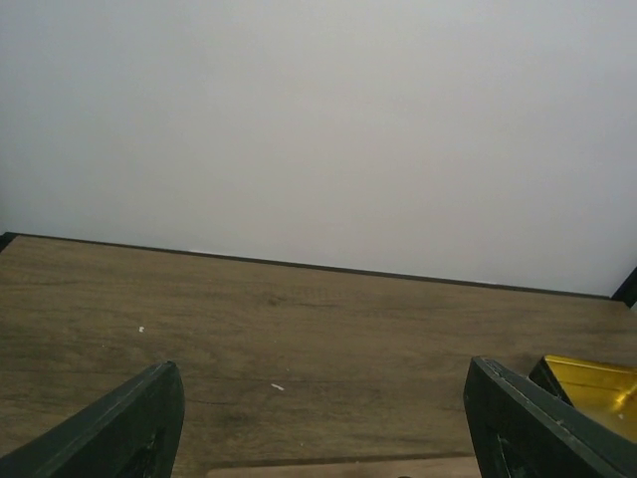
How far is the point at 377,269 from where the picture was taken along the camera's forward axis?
28.57 inches

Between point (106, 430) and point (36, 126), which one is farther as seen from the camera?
point (36, 126)

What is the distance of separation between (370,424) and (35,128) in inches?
22.62

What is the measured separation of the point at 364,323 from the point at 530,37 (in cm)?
46.5

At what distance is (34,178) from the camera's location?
1.821 ft

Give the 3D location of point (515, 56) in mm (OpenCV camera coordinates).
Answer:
(273, -264, 547)

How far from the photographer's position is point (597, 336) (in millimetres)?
679

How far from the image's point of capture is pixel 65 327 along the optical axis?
0.454 metres

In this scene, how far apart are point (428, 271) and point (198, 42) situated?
53.6 centimetres

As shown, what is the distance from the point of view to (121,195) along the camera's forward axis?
0.585 m

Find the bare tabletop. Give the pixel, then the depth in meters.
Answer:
(299, 328), 0.539 meters

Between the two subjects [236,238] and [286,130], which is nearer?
[286,130]

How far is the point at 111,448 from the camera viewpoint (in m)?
0.065

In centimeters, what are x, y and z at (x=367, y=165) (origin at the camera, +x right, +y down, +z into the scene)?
(7.1, -12.0, 61.0)

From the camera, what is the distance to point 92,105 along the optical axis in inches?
20.16

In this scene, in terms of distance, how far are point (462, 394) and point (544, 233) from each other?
15.48 inches

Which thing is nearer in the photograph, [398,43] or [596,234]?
[398,43]

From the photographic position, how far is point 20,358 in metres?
0.408
